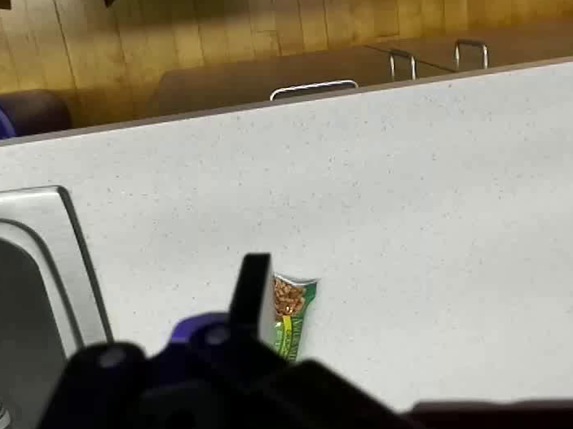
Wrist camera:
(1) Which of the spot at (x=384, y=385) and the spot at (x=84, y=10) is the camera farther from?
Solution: The spot at (x=84, y=10).
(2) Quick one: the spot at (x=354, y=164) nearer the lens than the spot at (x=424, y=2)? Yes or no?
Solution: Yes.
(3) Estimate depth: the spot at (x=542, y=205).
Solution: 25.2 inches.
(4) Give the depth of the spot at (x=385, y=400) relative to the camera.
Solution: 27.6 inches.
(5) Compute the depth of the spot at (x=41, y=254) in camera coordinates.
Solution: 23.1 inches.
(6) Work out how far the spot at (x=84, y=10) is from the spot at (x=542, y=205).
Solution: 43.3 inches.
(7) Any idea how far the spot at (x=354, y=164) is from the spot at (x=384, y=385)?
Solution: 10.7 inches.
